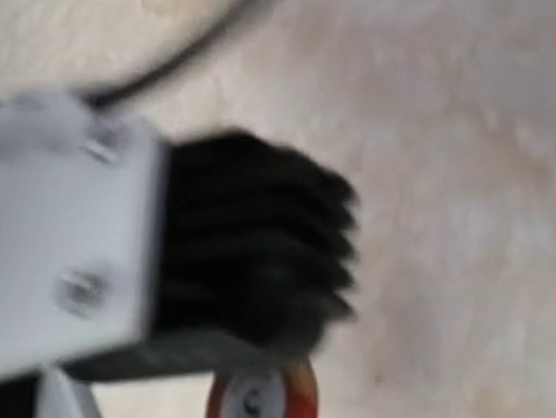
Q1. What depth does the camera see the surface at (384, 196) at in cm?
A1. 32.1 centimetres

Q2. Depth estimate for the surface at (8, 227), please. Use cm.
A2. 15.2 centimetres

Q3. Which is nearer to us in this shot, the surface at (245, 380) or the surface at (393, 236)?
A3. The surface at (245, 380)

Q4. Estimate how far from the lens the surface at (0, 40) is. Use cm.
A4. 60.1 centimetres

